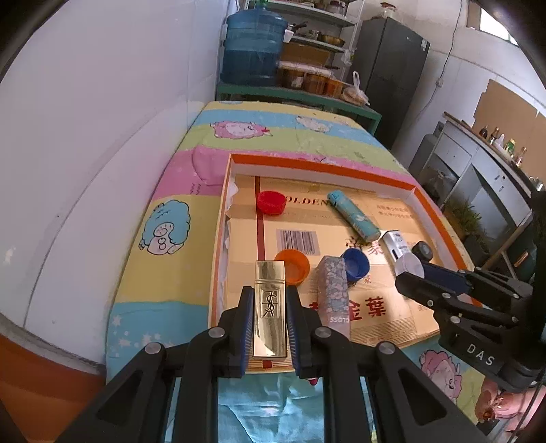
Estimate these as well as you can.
1. Quick one: depth of the white wall at (x=119, y=119)? (in cm) Answer in JSON.
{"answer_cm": 13.2}
2. What distance separates the orange-rimmed cardboard tray at (x=324, y=164) from the camera? (in cm) Answer in JSON.
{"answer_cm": 25.6}
3. Let me know whether the gold lipstick case at (x=270, y=307) is farther from the camera than 4 centimeters. Answer in JSON.
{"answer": true}
4. The gold lipstick case at (x=270, y=307) from the cartoon-print cloth at (x=259, y=130), distance? (in cm) Answer in JSON.
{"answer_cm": 38.3}
5. What is the depth value of the cartoon-print cloth at (x=259, y=130)? (in cm) Answer in JSON.
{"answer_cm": 39.0}
6. Work out how far pixel (x=445, y=178) is from the camera's viewpoint. (in cm) Answer in JSON.
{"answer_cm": 107.6}
